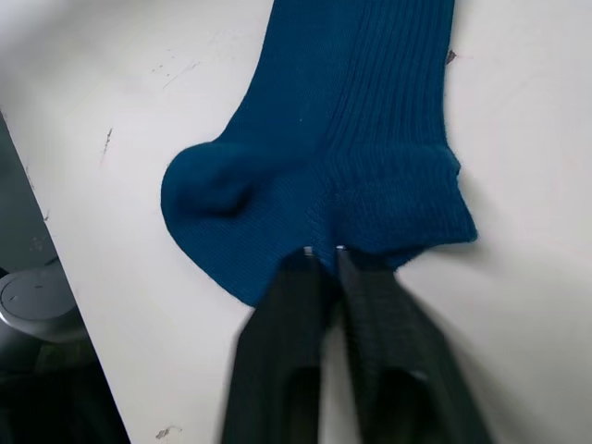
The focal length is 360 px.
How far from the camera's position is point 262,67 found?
15.6cm

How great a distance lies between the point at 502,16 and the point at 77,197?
185 mm

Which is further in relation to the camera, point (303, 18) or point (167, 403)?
point (303, 18)

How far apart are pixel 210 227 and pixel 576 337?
10.6cm

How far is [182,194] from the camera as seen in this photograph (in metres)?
0.124

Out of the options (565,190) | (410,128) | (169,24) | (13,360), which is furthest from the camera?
(13,360)

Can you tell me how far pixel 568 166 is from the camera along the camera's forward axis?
0.099m

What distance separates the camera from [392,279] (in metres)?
0.082

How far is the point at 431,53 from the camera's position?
13.0 centimetres

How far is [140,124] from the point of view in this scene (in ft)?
0.538

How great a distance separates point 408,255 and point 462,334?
0.024m

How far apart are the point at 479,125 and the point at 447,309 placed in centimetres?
5.9

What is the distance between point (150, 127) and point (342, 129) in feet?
0.294

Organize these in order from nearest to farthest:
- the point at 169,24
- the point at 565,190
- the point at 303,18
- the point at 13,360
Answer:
the point at 565,190
the point at 303,18
the point at 169,24
the point at 13,360

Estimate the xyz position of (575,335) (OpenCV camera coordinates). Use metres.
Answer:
(0.065, 0.027, 0.082)

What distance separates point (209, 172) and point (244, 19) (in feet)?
0.324

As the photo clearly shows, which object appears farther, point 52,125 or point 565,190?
point 52,125

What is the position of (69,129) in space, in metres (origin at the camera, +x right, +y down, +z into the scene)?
(-0.113, -0.046, 0.180)

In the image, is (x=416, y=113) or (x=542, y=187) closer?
(x=542, y=187)

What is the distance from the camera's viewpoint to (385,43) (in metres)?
0.136

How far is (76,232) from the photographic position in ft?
0.481

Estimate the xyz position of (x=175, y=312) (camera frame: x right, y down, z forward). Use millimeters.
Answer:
(-39, 29, 116)

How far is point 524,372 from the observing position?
8.2cm
